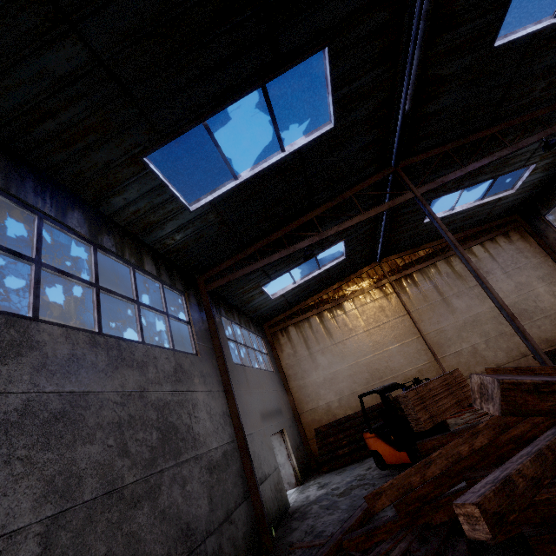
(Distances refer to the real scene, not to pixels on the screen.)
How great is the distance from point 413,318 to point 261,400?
9.41m

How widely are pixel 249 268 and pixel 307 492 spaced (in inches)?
337

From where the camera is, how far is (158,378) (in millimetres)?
5754

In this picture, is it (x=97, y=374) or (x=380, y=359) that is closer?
(x=97, y=374)

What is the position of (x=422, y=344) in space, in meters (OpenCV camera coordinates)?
(7.69, 3.54, 14.79)

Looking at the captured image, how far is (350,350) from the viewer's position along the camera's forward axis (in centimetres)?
1559

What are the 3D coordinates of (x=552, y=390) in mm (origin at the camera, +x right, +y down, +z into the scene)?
(1769, 726, 1794)

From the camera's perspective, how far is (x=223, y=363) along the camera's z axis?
8688 mm

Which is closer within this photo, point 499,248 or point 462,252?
point 462,252

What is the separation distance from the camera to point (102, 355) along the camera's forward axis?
4.66 metres

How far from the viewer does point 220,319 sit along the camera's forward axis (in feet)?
34.8

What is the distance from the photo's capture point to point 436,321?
15016mm

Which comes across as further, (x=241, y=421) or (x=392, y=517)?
(x=241, y=421)

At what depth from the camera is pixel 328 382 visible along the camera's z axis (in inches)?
602

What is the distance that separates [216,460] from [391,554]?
12.5 feet

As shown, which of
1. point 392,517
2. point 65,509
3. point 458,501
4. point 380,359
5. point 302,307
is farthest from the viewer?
point 302,307

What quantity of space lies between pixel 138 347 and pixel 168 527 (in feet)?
9.86

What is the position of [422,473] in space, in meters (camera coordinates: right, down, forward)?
(2.21, 2.99, 4.24)

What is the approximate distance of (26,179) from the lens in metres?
4.71

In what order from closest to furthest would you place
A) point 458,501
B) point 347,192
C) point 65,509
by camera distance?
point 458,501, point 65,509, point 347,192

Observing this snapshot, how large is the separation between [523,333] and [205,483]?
26.9ft

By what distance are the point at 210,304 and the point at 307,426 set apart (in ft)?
31.2

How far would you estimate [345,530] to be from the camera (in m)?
5.68
